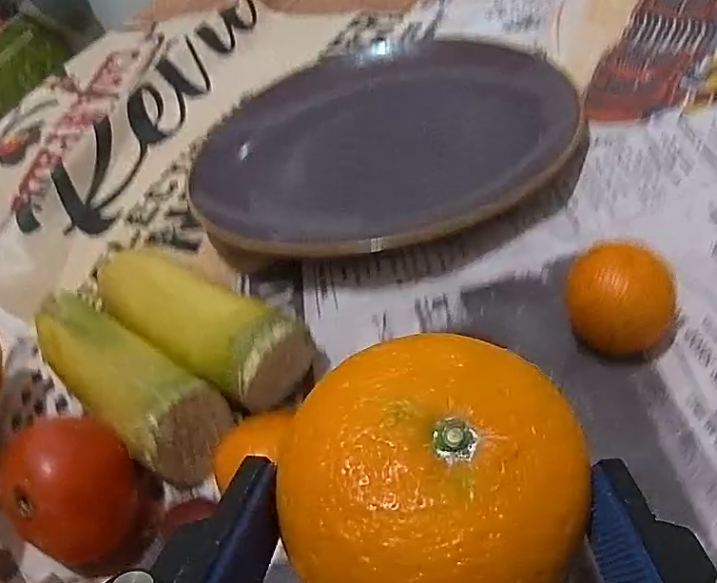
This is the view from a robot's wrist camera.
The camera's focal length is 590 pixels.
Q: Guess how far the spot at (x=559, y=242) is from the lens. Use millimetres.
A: 218 millimetres
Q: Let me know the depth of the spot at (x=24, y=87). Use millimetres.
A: 1344 millimetres
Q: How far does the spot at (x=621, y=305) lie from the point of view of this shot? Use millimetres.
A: 166 millimetres
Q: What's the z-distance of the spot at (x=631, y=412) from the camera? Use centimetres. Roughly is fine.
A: 16 centimetres
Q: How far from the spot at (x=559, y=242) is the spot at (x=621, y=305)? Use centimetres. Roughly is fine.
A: 6 centimetres
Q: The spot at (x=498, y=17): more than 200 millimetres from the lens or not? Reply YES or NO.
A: YES
